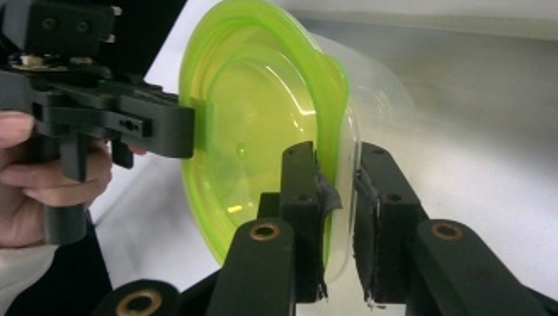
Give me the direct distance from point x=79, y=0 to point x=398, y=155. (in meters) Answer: Just about 0.202 m.
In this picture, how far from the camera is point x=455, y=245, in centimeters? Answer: It's roughly 6.4 cm from the lens.
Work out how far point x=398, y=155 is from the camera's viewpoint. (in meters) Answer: It's 0.168 m away.
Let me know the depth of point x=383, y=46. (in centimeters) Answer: I'd say 20.0 cm.
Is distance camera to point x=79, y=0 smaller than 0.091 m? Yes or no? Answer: no
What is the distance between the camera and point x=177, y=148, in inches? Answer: Around 6.7 in.
